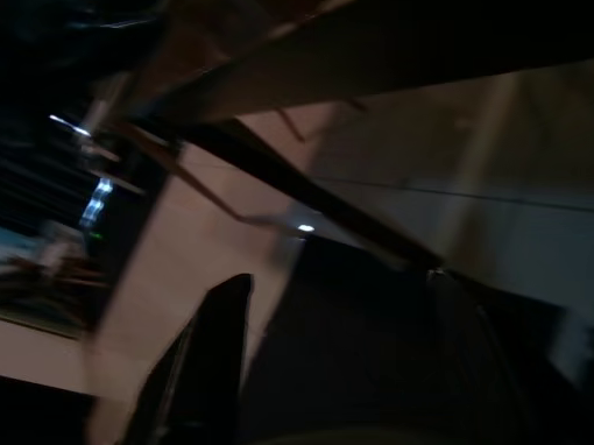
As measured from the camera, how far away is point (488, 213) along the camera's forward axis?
866 mm

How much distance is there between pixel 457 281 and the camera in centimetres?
10.3

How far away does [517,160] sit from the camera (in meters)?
0.865

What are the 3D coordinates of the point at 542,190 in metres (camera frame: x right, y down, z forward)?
(0.441, -0.058, 0.838)

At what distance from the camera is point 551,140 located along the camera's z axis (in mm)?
851

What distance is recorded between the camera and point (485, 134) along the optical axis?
0.922 meters

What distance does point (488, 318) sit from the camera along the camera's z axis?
0.084m

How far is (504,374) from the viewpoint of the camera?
7.4cm

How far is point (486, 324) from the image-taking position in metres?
0.083

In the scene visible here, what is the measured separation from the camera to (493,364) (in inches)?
3.04

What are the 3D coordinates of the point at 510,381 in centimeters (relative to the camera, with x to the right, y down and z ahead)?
(3.3, 2.5, 7.3)
